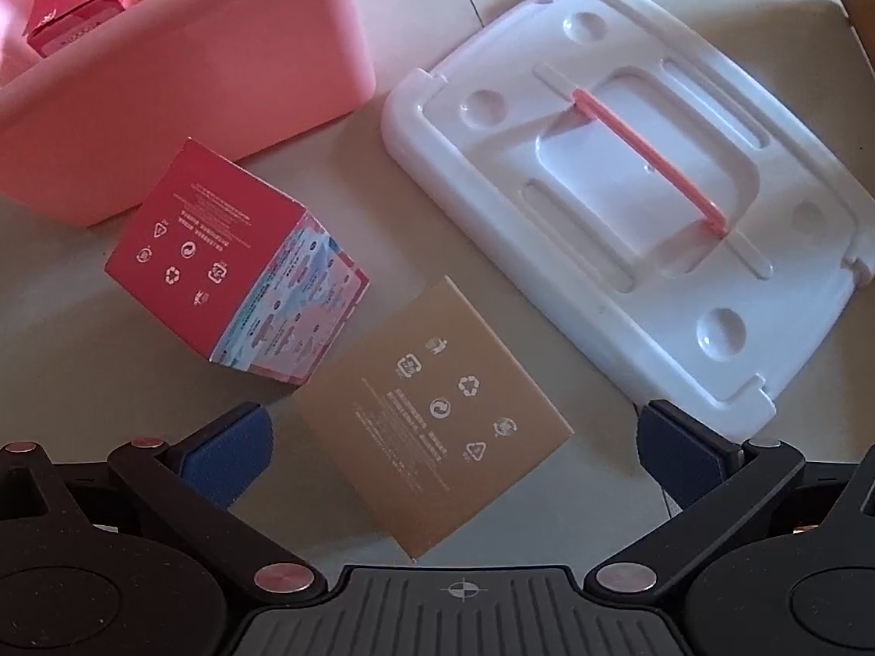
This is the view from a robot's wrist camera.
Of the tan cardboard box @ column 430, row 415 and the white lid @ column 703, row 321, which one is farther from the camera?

Comparing the white lid @ column 703, row 321 with the tan cardboard box @ column 430, row 415, the object at greater depth is the white lid.

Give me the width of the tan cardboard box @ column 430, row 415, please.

In reality, the tan cardboard box @ column 430, row 415 is 6.9 centimeters wide.

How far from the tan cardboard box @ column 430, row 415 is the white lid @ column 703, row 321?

The estimated distance from the tan cardboard box @ column 430, row 415 to the white lid @ column 703, row 321 is 16.3 centimeters.

